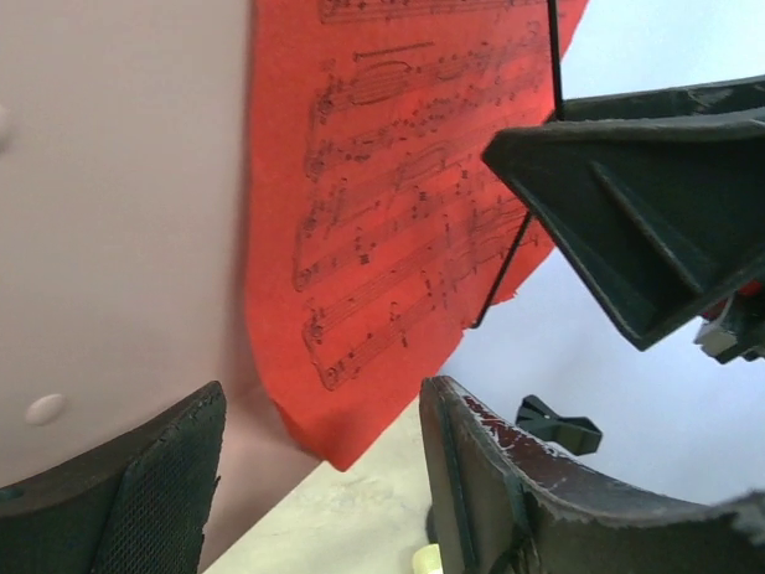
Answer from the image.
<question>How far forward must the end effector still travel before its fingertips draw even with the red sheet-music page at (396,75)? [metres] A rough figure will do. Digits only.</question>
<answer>0.07</answer>
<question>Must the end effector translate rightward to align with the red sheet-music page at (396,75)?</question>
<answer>yes</answer>
